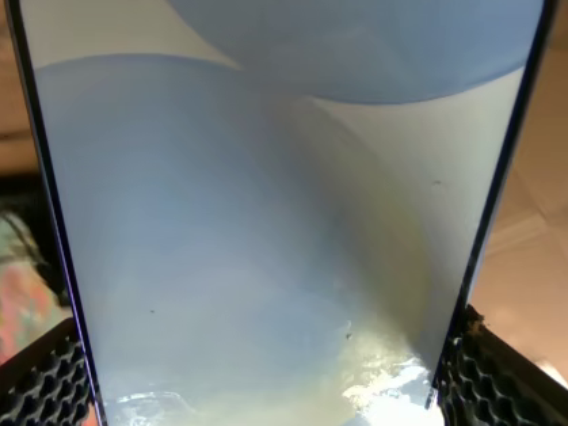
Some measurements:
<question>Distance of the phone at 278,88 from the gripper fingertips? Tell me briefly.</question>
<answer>The gap between the jaw tips and the phone at 278,88 is about 0.06 m.</answer>
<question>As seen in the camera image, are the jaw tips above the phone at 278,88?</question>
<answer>No.</answer>
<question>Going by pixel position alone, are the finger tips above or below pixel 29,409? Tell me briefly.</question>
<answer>In the image, the finger tips are above pixel 29,409.</answer>
